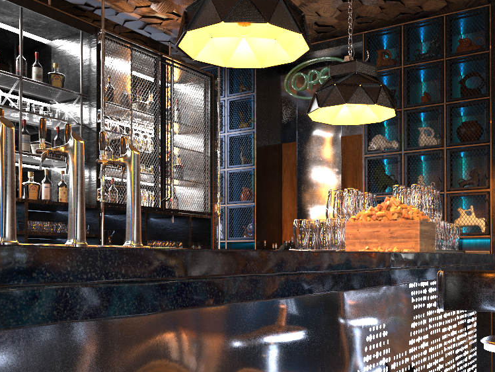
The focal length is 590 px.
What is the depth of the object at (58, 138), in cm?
490.8
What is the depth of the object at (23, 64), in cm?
461.9
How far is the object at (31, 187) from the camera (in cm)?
468.5
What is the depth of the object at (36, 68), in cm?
477.4
